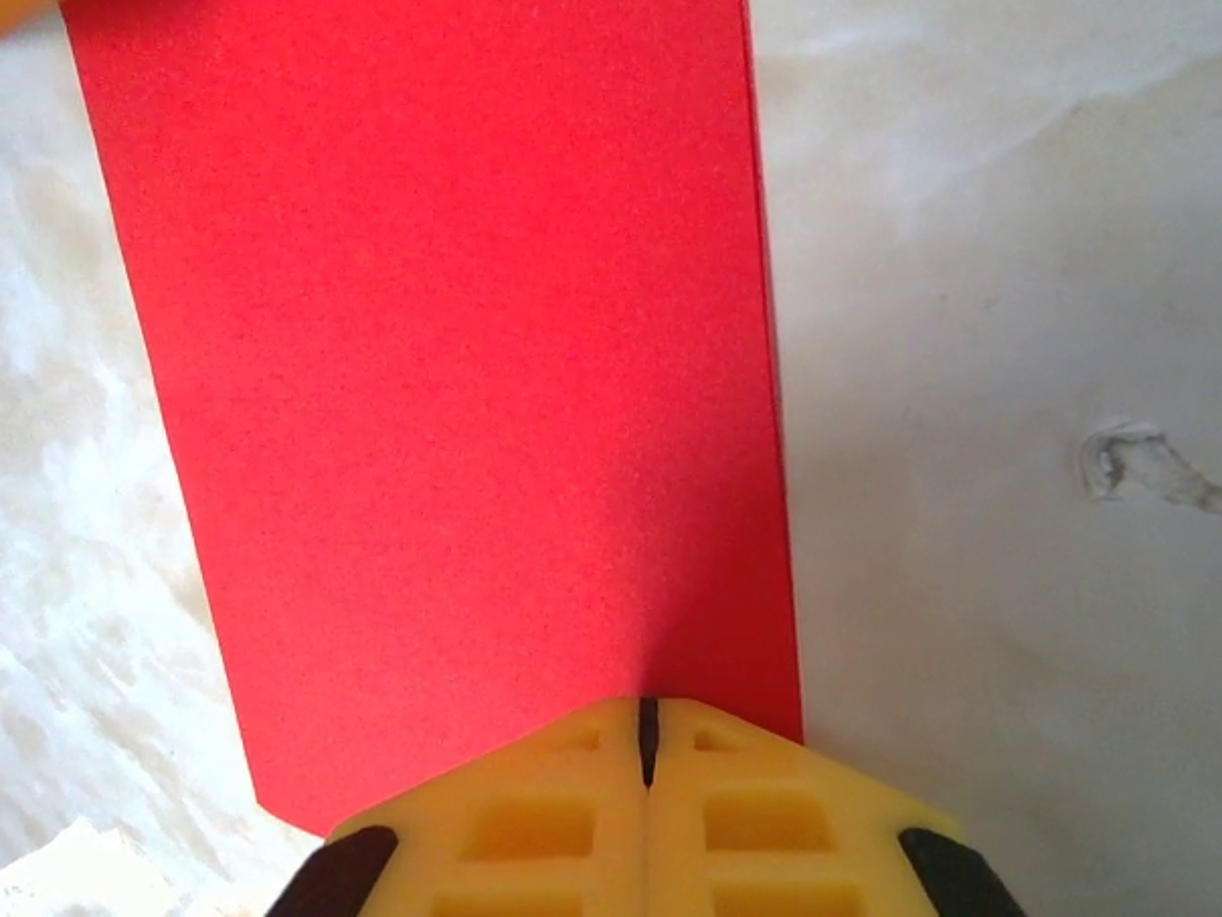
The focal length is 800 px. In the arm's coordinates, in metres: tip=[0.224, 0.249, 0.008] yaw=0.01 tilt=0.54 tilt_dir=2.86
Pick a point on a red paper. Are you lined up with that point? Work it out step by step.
Red paper: pixel (433, 193)
Where the gripper would land: (657, 735)
Offset right in the image ≈ -0.028 m
Offset up in the image ≈ 0.061 m
Image right, in the arm's axes = (cos(yaw), sin(yaw)) = (cos(0.01), sin(0.01)) = (1.000, 0.010)
Image up, in the arm's axes = (-sin(yaw), cos(yaw)) = (-0.010, 1.000)
Move = offset right × image right + offset up × image up = -0.028 × (1.000, 0.010) + 0.061 × (-0.010, 1.000) = (-0.029, 0.061) m
Goal = tip + move = (0.224, 0.249) + (-0.029, 0.061) = (0.195, 0.310) m
Length of the move = √((-0.029)² + 0.061²) = 0.068 m
Lined up (within 0.02 m)? 0.068 ≥ 0.02, so no
